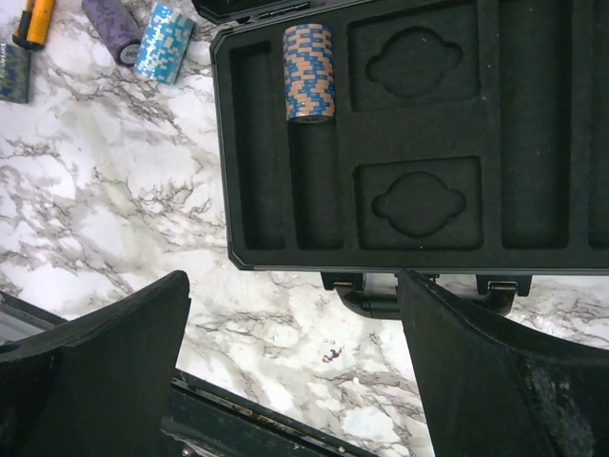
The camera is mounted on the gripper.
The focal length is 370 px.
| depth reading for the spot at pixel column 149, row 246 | 445 millimeters. |
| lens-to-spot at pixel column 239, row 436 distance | 442 millimeters. |
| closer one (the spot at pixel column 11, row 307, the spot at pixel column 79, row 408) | The spot at pixel column 79, row 408. |
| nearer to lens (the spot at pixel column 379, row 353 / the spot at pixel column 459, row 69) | The spot at pixel column 459, row 69. |
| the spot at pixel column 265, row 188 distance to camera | 344 millimeters. |
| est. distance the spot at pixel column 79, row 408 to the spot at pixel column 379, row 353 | 321 millimeters. |
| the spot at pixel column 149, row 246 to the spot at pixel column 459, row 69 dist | 372 millimeters. |
